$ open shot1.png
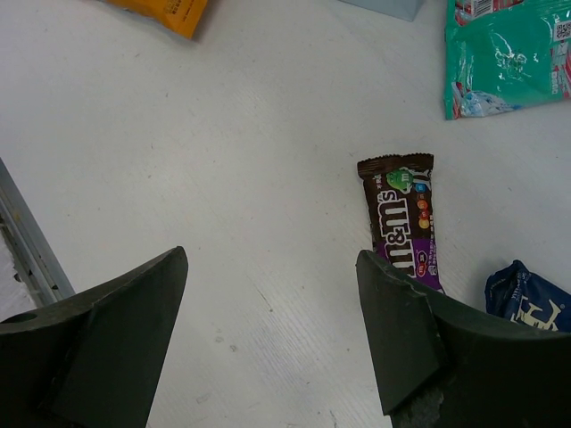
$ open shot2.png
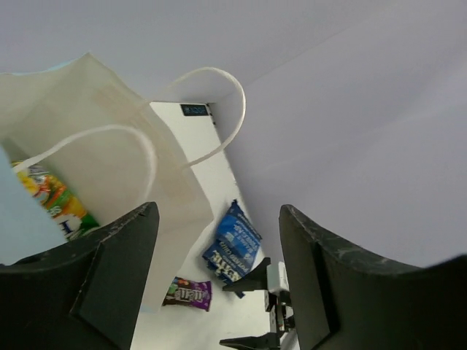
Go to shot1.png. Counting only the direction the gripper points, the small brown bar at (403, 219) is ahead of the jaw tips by 0.093 m.
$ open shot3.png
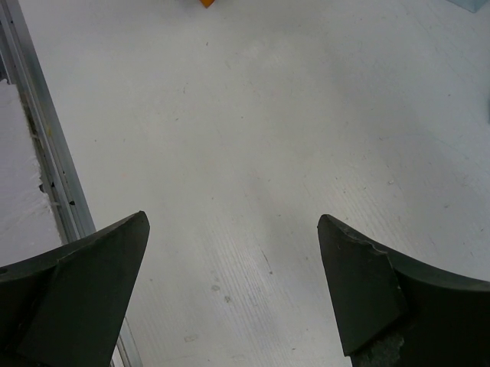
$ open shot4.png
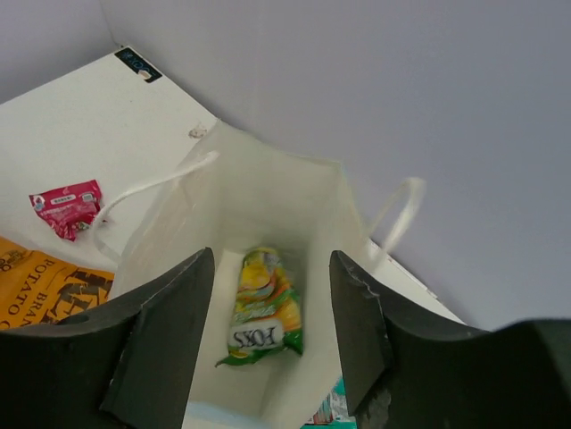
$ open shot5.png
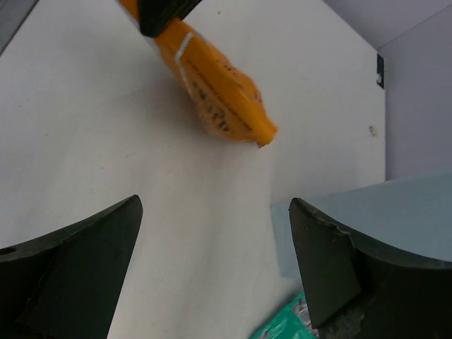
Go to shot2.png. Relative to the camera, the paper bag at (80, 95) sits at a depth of 0.286 m.
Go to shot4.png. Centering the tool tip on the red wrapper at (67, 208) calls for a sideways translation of 0.296 m left.
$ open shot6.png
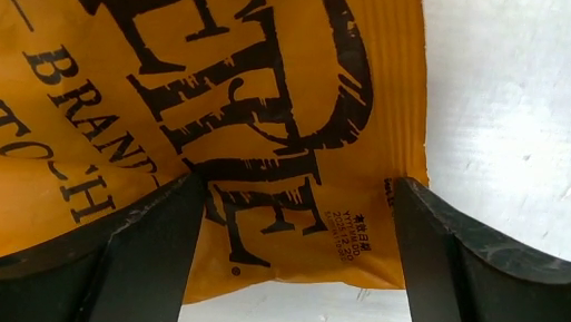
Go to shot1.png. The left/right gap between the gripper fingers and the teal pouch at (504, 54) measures 0.177 m right.
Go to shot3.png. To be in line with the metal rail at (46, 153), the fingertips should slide 0.238 m left.
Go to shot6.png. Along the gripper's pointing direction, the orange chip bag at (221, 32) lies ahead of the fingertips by 0.021 m.
